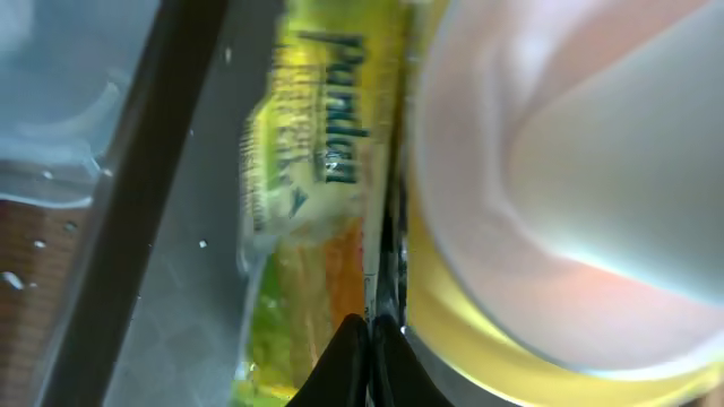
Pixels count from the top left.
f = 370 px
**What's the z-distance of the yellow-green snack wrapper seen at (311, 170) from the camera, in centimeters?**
10.0 centimeters or so.

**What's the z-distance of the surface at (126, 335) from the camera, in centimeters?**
12.1 centimeters or so.

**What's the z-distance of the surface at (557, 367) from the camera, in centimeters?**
13.1 centimeters or so.

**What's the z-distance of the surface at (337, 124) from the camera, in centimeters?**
9.9 centimeters or so.

